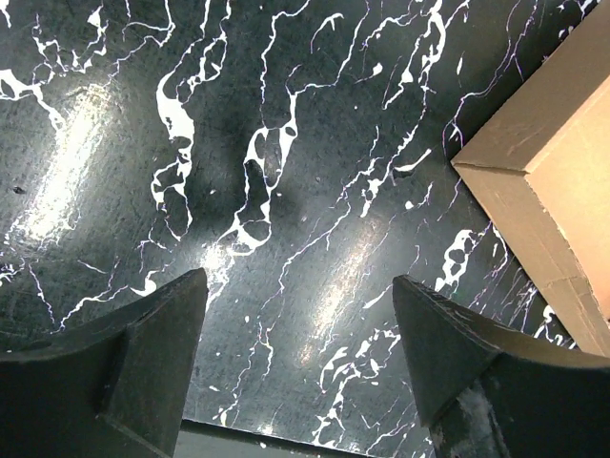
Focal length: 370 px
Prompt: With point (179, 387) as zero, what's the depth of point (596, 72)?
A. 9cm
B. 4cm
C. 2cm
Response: A.

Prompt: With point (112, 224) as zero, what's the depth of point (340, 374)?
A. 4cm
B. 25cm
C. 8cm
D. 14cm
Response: C.

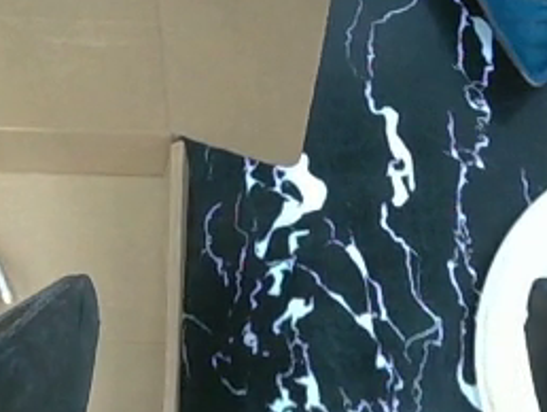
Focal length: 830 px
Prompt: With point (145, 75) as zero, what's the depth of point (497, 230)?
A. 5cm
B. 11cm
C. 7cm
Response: B.

